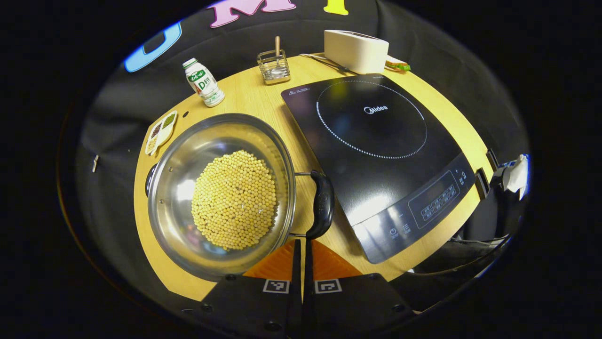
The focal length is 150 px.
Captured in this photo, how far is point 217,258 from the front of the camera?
164 mm

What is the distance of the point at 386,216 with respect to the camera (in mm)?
145

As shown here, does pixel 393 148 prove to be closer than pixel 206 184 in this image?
Yes

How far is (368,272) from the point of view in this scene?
0.519 ft

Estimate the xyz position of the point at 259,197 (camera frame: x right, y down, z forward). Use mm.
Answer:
(-60, 41, 212)

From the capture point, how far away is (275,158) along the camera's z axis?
0.204m

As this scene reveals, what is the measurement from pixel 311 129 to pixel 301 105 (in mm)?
63

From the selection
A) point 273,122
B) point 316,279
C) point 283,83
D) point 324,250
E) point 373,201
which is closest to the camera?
point 316,279

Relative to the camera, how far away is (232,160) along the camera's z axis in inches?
9.23

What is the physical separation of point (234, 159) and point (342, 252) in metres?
0.234

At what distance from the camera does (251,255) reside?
0.561ft

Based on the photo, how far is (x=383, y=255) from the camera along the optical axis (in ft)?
0.421

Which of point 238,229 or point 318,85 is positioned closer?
point 238,229

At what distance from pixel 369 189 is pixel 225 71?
2.423ft

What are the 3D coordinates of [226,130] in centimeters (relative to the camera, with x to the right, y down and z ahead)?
(-12.4, -7.9, 21.9)

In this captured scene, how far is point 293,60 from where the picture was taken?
422 mm

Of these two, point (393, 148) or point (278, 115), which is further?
point (278, 115)

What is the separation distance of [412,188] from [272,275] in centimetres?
18.3

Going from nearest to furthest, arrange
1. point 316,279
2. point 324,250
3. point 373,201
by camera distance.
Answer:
1. point 316,279
2. point 324,250
3. point 373,201

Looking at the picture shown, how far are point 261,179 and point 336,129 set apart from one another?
13.8 centimetres

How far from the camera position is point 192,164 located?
227 millimetres

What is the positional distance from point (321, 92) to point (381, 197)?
219 mm

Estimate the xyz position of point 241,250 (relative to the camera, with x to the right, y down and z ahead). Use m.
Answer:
(-0.086, 0.128, 0.180)
